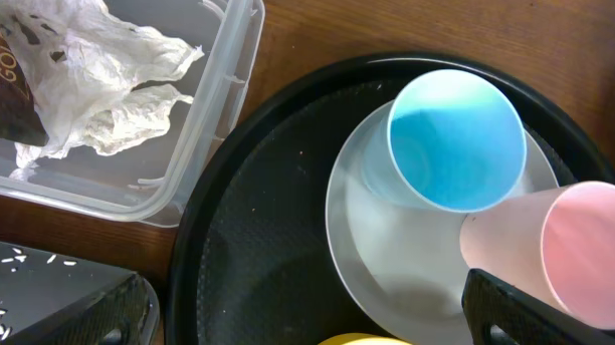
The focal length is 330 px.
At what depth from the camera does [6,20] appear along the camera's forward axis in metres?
0.205

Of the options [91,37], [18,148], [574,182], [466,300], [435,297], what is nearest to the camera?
[466,300]

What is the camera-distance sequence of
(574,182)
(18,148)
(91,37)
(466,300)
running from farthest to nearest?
(574,182) → (91,37) → (18,148) → (466,300)

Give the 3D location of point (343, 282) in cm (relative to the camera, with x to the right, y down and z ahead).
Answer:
(2.4, 7.3, 21.6)

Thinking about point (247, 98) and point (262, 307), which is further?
point (247, 98)

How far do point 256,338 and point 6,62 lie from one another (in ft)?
0.744

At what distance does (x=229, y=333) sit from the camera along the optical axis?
221mm

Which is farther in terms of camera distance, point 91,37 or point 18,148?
point 91,37

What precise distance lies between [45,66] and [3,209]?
0.324 ft

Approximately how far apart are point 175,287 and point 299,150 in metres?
0.126

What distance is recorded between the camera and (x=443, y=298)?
9.65 inches

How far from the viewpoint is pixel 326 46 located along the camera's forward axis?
0.270 metres

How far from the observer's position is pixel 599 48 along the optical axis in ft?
1.026

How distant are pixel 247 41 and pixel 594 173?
0.302 metres

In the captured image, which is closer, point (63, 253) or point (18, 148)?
point (18, 148)

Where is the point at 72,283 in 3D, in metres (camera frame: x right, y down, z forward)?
(-0.153, 0.072, 0.211)

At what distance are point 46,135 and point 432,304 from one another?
0.279 meters

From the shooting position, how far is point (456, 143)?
22.0 centimetres

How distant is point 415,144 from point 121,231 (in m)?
0.223

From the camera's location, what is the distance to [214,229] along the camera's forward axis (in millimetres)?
228

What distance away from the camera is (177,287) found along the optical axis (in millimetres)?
205

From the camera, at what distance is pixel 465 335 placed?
0.232m

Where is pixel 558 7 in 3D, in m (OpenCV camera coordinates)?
(0.244, -0.161, 0.314)
